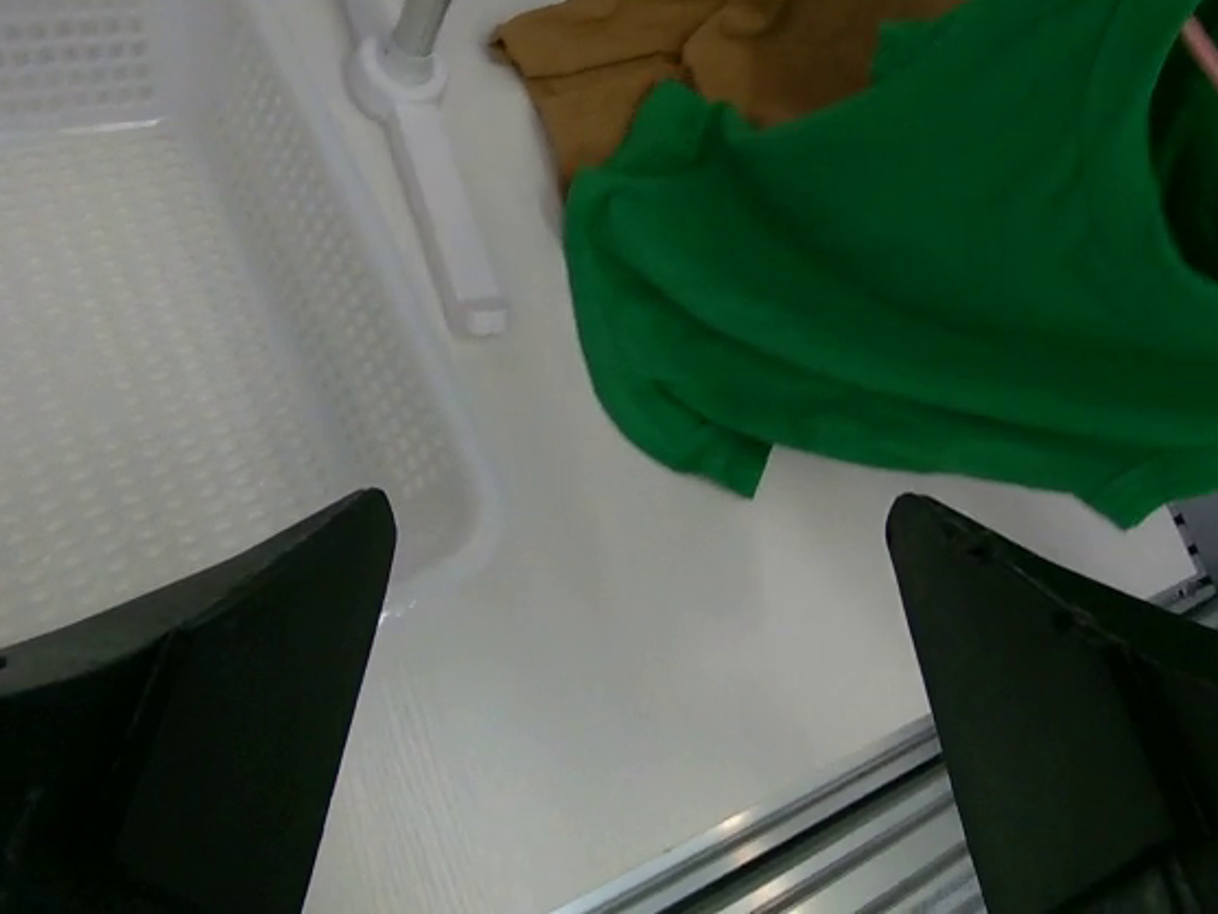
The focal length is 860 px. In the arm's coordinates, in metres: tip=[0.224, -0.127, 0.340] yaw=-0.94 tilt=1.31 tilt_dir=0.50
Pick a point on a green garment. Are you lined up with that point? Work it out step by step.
Green garment: pixel (1026, 267)
Where the gripper would land if it went straight down: (351, 674)
Error right in the image: about 0.236 m
Error up in the image: about 0.173 m
Image right, in the arm's axes = (cos(yaw), sin(yaw)) = (cos(-0.94), sin(-0.94)) = (0.590, -0.808)
Image up, in the arm's axes = (-sin(yaw), cos(yaw)) = (0.808, 0.590)
Move = error right * image right + error up * image up = 0.236 * (0.590, -0.808) + 0.173 * (0.808, 0.590) = (0.279, -0.089) m
New position = tip + move = (0.224, -0.127) + (0.279, -0.089) = (0.503, -0.216) m
Length of the move = sqrt(0.279^2 + (-0.089)^2) = 0.293 m
Lined up (within 0.02 m)? 0.293 >= 0.02, so no
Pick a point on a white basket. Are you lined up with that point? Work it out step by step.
White basket: pixel (195, 350)
Where the gripper would land if it went straight down: (351, 674)
Error right in the image: about -0.102 m
Error up in the image: about 0.152 m
Image right, in the arm's axes = (cos(yaw), sin(yaw)) = (cos(-0.94), sin(-0.94)) = (0.590, -0.808)
Image up, in the arm's axes = (-sin(yaw), cos(yaw)) = (0.808, 0.590)
Move = error right * image right + error up * image up = -0.102 * (0.590, -0.808) + 0.152 * (0.808, 0.590) = (0.063, 0.172) m
New position = tip + move = (0.224, -0.127) + (0.063, 0.172) = (0.287, 0.045) m
Length of the move = sqrt(0.063^2 + 0.172^2) = 0.183 m
Lined up (within 0.02 m)? 0.183 >= 0.02, so no
